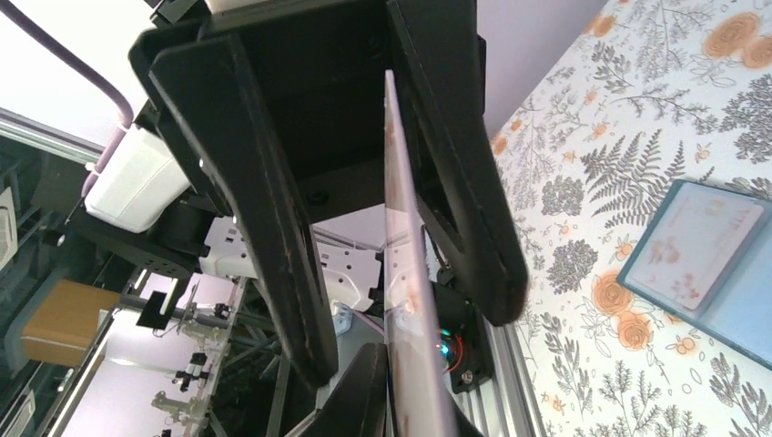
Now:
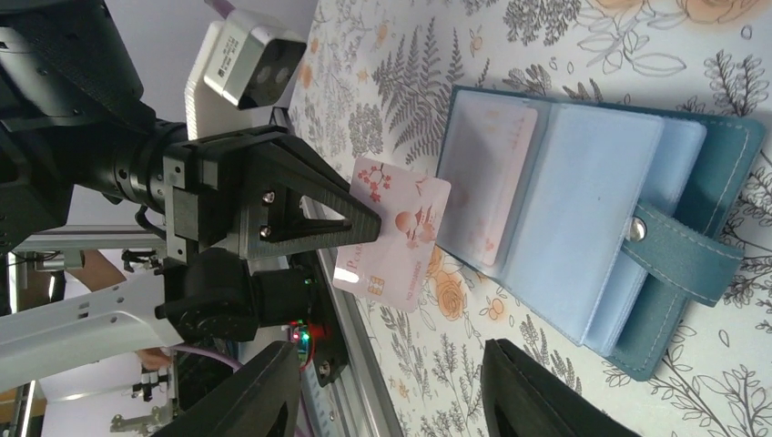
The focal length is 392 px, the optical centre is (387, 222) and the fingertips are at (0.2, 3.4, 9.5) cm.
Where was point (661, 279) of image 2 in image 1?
out of view
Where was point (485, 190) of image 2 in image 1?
[699, 254]
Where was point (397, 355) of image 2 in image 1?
[557, 374]
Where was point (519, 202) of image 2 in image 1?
[730, 268]
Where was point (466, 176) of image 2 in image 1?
[680, 241]
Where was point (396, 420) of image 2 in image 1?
[542, 429]
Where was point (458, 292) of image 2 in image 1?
[644, 329]
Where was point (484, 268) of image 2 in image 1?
[684, 310]
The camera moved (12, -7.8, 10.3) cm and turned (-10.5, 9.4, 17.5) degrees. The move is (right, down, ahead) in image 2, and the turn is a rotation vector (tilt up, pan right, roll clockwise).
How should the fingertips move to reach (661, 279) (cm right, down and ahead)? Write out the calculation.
Same point in image 1: out of view, so can't triangulate
Depth by eye: about 13.8 cm
Right of the camera: about 9.8 cm
Down from the camera: about 2.1 cm
Offset = (right, down, depth) - fingertips = (9.8, 2.1, 13.8) - (0.2, 3.4, 9.5) = (9.6, -1.3, 4.3) cm
Would closing now pinch that exact spot? no
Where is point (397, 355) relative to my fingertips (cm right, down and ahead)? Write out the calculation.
Same point in image 1: (557, 374)
Lens distortion: small
Without the rotation = (557, 374) rotated by (10.5, -9.4, -17.5) degrees = (504, 248)
Disparity in x = 504 - 397 = 107 px
Pixels from centre = 504 - 387 = 117 px
Depth = (focal length * move right - pixels from centre * move ahead) / disparity = (392 * 12 - 117 * 10.3) / 107 = (4704 - 1205.1) / 107 = 3498.9 / 107 = 32.7 cm
Right of the camera = (x - centre x) * depth / focal length = (397 - 387) * 32.7 / 392 = 0.8 cm
Down from the camera = (y - centre y) * depth / focal length = (355 - 222) * 32.7 / 392 = 11.1 cm
Offset = (right, down, depth) - fingertips = (0.8, 11.1, 32.7) - (0.2, 3.4, 9.5) = (0.6, 7.7, 23.2) cm
Would closing now pinch that exact spot? no
